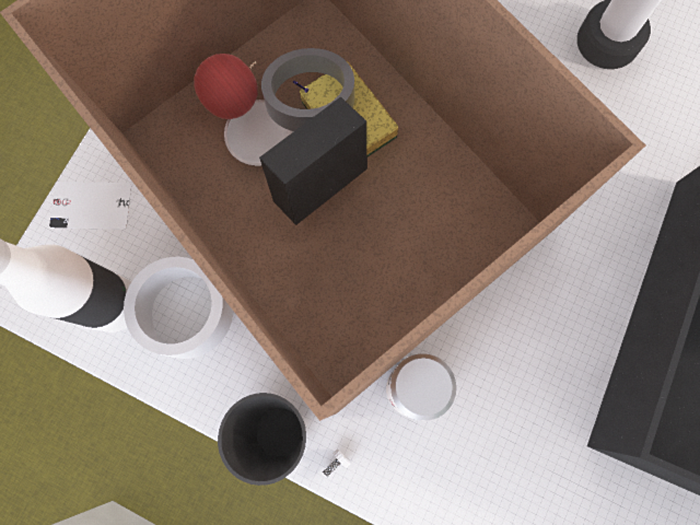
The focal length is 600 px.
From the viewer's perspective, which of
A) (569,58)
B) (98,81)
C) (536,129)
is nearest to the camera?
(536,129)

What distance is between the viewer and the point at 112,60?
0.582 metres

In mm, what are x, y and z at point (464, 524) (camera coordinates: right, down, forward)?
(110, 253, 581)

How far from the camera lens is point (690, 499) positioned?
0.580 metres

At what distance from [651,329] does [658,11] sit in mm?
389

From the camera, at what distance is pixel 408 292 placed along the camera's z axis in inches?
24.82

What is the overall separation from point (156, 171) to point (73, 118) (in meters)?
1.102

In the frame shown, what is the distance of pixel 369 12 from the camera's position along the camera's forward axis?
64.5 cm

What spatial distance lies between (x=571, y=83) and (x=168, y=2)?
14.86 inches

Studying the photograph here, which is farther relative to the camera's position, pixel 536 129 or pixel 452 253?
pixel 452 253

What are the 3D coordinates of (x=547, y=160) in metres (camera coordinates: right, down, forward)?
(0.178, -0.092, 0.543)

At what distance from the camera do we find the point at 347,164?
1.929 feet

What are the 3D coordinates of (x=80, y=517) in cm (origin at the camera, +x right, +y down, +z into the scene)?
(-54.1, 51.2, 120.6)

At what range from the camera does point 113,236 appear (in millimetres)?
657

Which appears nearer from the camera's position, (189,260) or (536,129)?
(536,129)

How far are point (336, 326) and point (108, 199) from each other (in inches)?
11.42

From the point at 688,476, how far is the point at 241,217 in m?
0.478

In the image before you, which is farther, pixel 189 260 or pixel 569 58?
pixel 569 58

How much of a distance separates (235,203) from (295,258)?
9.1 centimetres

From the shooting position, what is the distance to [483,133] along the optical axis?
61.3 centimetres

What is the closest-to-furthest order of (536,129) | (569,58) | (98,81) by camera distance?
(536,129) < (98,81) < (569,58)

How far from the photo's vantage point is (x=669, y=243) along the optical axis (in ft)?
1.963

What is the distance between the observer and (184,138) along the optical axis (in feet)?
2.222
